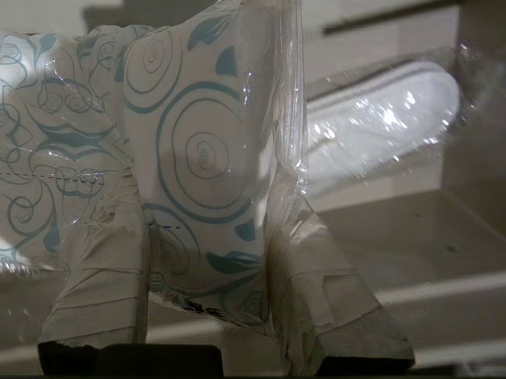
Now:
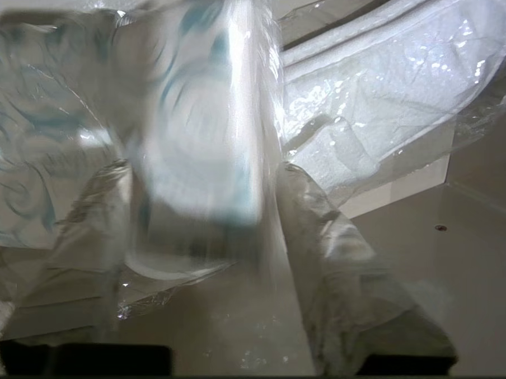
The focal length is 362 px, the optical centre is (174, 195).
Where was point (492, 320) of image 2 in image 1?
[420, 267]
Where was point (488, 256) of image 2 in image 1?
[443, 237]
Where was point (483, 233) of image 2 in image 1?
[449, 225]
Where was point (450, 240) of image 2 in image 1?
[425, 226]
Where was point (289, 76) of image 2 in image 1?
[311, 120]
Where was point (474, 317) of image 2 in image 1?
[410, 265]
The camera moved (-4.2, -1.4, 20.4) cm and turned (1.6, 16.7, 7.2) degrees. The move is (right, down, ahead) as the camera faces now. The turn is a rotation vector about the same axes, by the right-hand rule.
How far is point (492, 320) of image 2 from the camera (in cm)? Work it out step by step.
Same point in image 1: (420, 267)
Lens distortion: small
Corrected for the turn = (420, 267) rotated by (-1.6, -16.7, -7.2) degrees = (295, 246)
Parallax in x = 295 − 492 = -197 px
Pixels from centre = 295 − 174 = 121 px
Depth = (focal length × move right − pixels from centre × move ahead) ÷ parallax = (362 × (-4.2) − 121 × 20.4) ÷ (-197) = (-1520.4 − 2468.4) ÷ (-197) = -3988.8 ÷ (-197) = 20.2 cm
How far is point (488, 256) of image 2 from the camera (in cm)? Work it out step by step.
Same point in image 1: (443, 237)
Lens distortion: small
Corrected for the turn = (443, 237) rotated by (-1.6, -16.7, -7.2) degrees = (309, 217)
Parallax in x = 309 − 488 = -179 px
Pixels from centre = 309 − 174 = 135 px
Depth = (focal length × move right − pixels from centre × move ahead) ÷ parallax = (362 × (-4.2) − 135 × 20.4) ÷ (-179) = (-1520.4 − 2754) ÷ (-179) = -4274.4 ÷ (-179) = 23.9 cm
